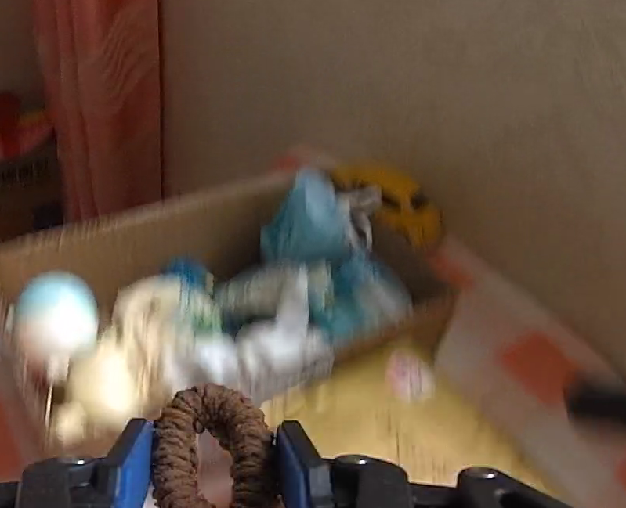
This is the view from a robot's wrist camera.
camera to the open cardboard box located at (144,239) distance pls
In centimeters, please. 33 centimeters
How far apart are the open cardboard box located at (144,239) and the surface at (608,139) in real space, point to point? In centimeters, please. 30 centimeters
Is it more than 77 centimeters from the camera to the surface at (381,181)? no
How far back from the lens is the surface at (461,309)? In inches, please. 16 inches
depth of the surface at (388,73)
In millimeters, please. 490 millimeters
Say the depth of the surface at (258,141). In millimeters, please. 686 millimeters
